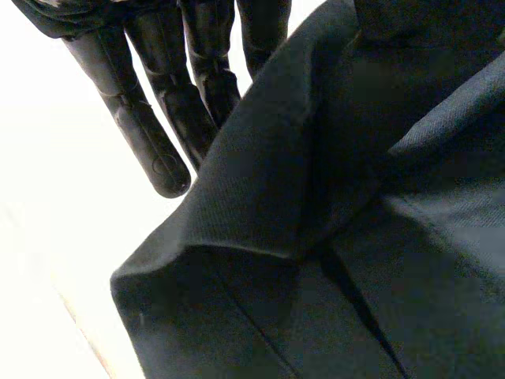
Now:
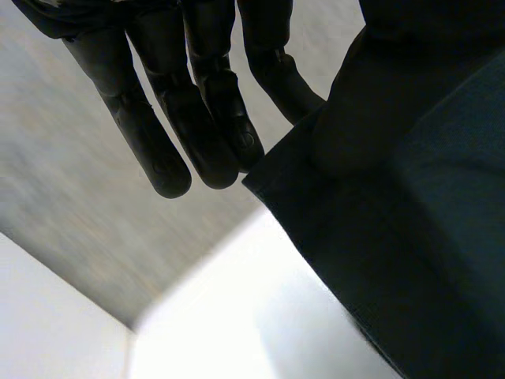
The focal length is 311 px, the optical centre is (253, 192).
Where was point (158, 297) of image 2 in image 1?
out of view
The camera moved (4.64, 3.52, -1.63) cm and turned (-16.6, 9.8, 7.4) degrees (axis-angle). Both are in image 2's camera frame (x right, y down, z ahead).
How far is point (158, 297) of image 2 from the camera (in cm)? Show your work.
Same point in image 1: out of view, so can't triangulate
Depth ~ 72.4 cm
